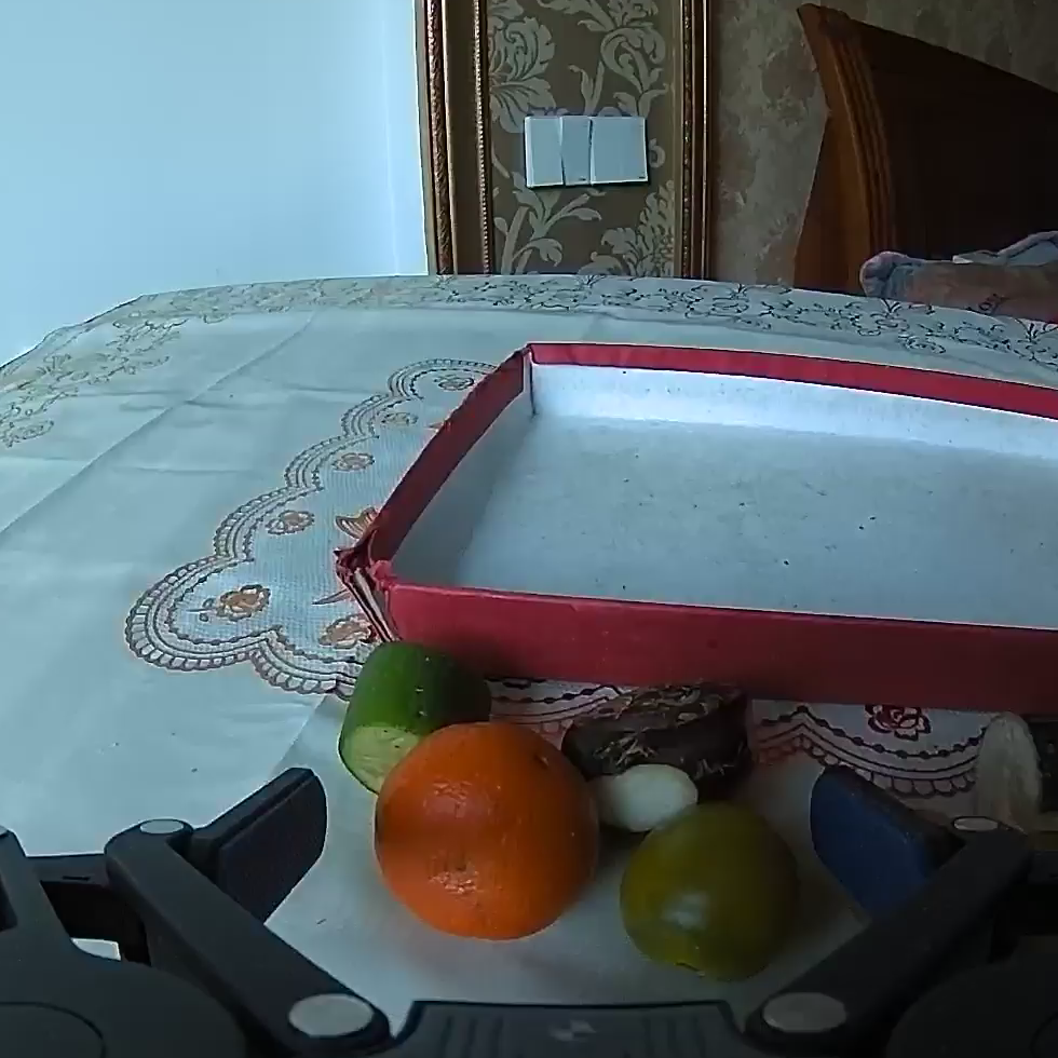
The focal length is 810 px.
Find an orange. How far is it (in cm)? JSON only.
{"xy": [485, 822], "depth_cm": 13.7}
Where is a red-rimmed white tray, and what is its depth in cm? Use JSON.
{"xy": [780, 525], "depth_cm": 28.8}
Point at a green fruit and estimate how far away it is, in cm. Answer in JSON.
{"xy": [707, 891], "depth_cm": 13.6}
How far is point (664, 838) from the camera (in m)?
0.14
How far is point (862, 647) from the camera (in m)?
0.19
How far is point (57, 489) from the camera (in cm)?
32.8
